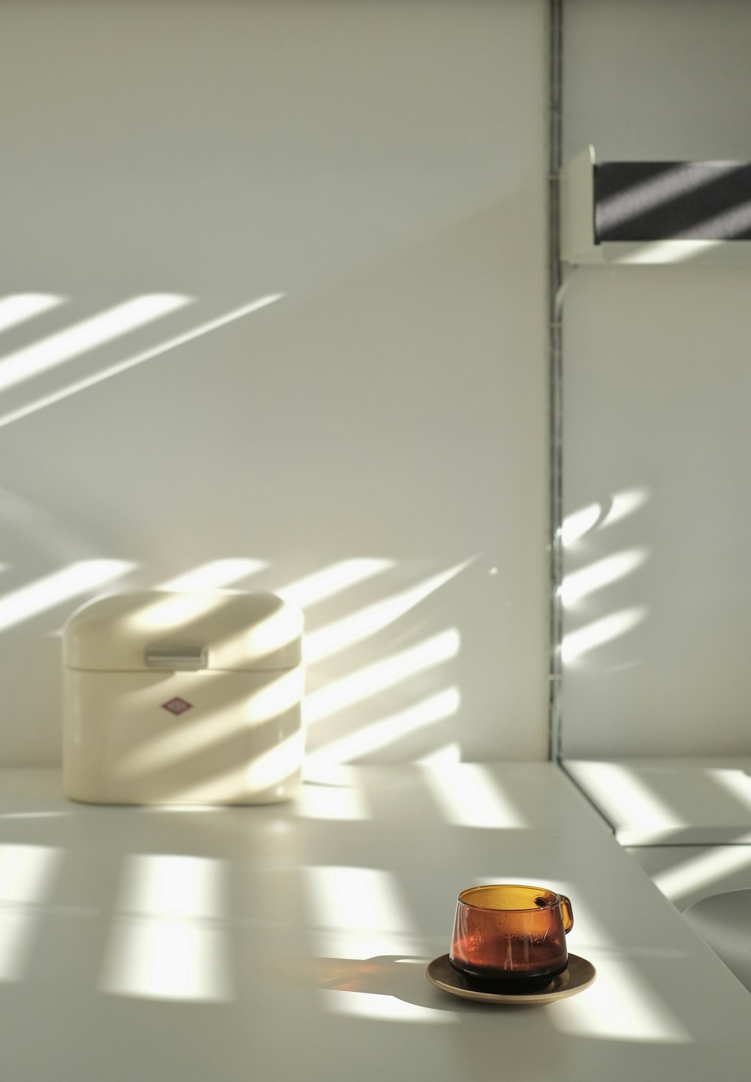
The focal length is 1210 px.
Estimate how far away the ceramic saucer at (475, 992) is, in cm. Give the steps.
Edge pixels: (427, 979), (595, 979)
Physical size: about 15.7 cm
Size in the image = 595 - 427 = 168 px
Depth = focal length * physical size / size in the image = 1210 * 15.7 / 168 = 113.1 cm
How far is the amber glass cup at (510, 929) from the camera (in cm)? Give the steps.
Edge pixels: (452, 929), (572, 928)
Physical size: about 10.9 cm
Size in the image = sqrt((572 - 452)^2 + (929 - 928)^2) = 120 px
Depth = focal length * physical size / size in the image = 1210 * 10.9 / 120 = 109.9 cm
